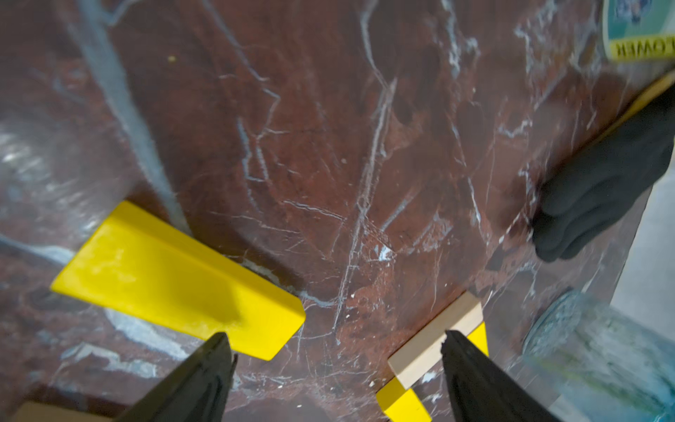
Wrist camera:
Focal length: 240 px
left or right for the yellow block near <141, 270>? Left.
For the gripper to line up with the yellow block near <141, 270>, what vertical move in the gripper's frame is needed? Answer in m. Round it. 0.03 m up.
